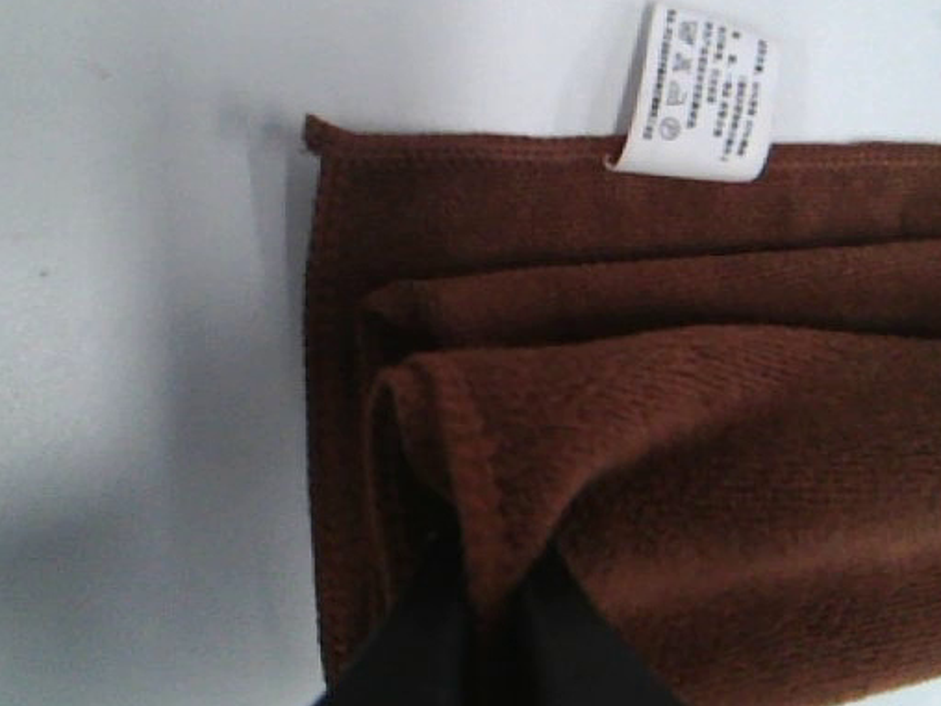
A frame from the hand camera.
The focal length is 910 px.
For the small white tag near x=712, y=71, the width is 2.6 cm.
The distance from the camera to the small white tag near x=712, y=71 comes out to 17.0 cm.
